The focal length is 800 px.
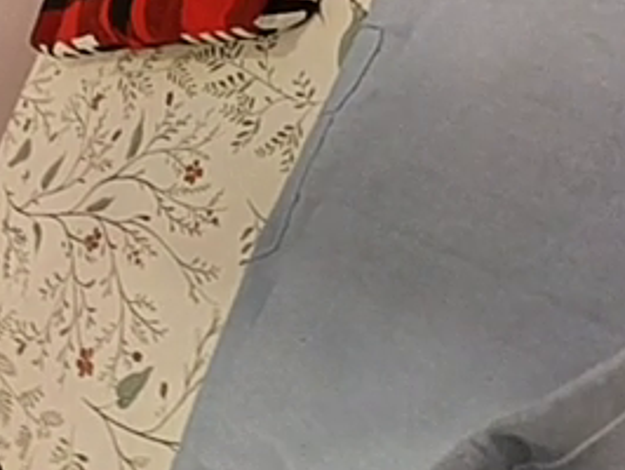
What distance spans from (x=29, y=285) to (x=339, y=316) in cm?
28.1

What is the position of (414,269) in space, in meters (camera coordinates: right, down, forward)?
(0.039, 0.013, 0.302)

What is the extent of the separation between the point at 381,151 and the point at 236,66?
143 millimetres

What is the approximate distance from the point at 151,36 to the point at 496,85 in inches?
9.31

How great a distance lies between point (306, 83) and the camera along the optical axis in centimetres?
39.7

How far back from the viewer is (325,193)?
0.342 m

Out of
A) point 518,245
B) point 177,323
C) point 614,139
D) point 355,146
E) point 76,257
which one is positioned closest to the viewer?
point 614,139

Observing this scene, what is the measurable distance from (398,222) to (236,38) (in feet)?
0.521

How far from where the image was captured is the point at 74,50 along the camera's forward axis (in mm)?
534

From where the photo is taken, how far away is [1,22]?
63.0 cm

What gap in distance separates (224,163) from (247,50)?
0.067 meters

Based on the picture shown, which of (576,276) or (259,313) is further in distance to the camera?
(259,313)

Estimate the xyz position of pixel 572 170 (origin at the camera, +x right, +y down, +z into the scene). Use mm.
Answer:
(90, -23, 268)

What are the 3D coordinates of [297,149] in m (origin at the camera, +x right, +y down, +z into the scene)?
(-0.007, -0.041, 0.387)

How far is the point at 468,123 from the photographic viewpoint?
0.303m

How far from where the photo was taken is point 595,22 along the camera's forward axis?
10.59 inches

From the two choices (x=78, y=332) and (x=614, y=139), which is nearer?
(x=614, y=139)

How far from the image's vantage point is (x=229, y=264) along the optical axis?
39.1cm

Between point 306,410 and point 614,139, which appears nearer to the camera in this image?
point 614,139

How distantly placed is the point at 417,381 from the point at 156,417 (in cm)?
16.2

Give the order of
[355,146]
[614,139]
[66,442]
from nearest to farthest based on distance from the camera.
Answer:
1. [614,139]
2. [355,146]
3. [66,442]

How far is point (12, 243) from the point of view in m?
0.548

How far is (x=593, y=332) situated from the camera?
0.248 meters
